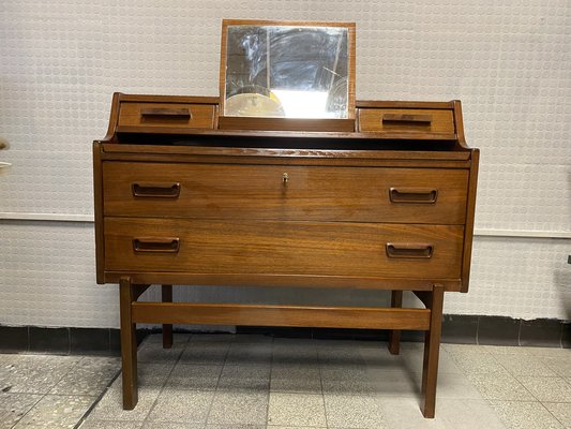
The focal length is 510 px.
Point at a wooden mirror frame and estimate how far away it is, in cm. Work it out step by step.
Position in the image: (285, 120)
Endpoints: (220, 84), (354, 87)
Apparent size = √((354 − 220)² + (87 − 84)²) = 134 px
Actual size ≈ 37.4 cm
Distance from the camera = focal length × actual size ÷ apparent size = 510 × 37.4 ÷ 134 = 142.3 cm
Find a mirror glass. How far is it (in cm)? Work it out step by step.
Position in the image: (286, 71)
Endpoints: (225, 69), (348, 74)
Apparent size = √((348 − 225)² + (74 − 69)²) = 123 px
Actual size ≈ 37.5 cm
Distance from the camera = focal length × actual size ÷ apparent size = 510 × 37.5 ÷ 123 = 155.5 cm
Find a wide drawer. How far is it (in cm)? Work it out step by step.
Position in the image: (286, 193)
Endpoints: (103, 187), (463, 196)
Apparent size = √((463 − 103)² + (196 − 187)²) = 360 px
Actual size ≈ 96.5 cm
Distance from the camera = focal length × actual size ÷ apparent size = 510 × 96.5 ÷ 360 = 136.7 cm
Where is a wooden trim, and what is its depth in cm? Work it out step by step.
Position in the image: (289, 153)
Endpoints: (103, 150), (469, 157)
Apparent size = √((469 − 103)² + (157 − 150)²) = 366 px
Actual size ≈ 96.9 cm
Distance from the camera = focal length × actual size ÷ apparent size = 510 × 96.9 ÷ 366 = 135.0 cm
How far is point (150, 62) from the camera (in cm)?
179.4
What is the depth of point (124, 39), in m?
1.78
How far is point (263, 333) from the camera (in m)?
1.95
